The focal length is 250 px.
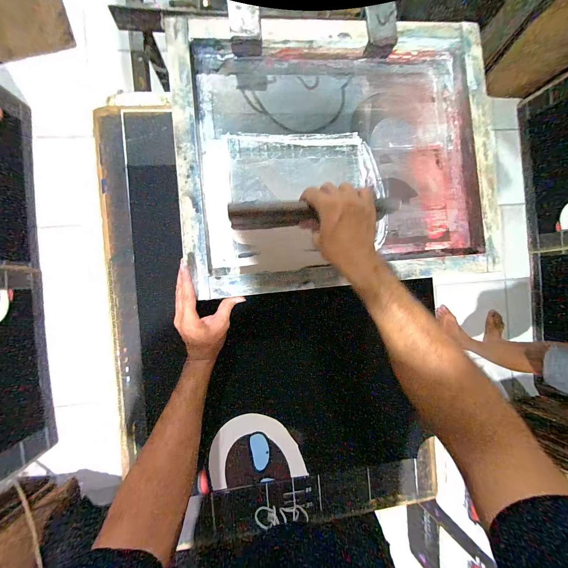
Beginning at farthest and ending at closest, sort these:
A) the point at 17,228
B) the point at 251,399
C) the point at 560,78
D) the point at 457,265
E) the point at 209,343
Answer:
1. the point at 560,78
2. the point at 17,228
3. the point at 251,399
4. the point at 457,265
5. the point at 209,343

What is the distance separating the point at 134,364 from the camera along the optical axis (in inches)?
17.64

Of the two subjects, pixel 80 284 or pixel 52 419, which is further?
pixel 80 284

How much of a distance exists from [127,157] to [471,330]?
63.99 inches

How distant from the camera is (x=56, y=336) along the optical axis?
3.906ft

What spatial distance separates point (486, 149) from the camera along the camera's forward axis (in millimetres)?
466

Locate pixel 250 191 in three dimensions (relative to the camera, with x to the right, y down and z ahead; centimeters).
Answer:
(-6.0, -16.7, 45.4)

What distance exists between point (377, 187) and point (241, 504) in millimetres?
644

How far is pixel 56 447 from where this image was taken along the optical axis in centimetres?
113.5

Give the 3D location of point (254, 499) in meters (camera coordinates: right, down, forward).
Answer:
(-0.054, 0.400, 0.467)

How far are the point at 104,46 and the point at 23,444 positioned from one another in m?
1.839

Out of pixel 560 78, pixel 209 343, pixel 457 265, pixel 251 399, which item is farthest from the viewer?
pixel 560 78

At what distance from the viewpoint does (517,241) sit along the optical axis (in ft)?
4.553

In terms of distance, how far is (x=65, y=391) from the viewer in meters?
1.195

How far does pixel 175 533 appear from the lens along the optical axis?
29.5 centimetres

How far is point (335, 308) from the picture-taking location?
1.906ft

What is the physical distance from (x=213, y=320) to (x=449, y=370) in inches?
12.79

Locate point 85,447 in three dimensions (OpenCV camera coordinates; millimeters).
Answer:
(-985, 812, 1247)

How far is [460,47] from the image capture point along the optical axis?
1.559ft

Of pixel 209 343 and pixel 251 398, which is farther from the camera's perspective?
pixel 251 398

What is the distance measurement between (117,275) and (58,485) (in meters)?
1.278

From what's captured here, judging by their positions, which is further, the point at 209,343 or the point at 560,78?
the point at 560,78

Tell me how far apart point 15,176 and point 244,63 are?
125.0cm
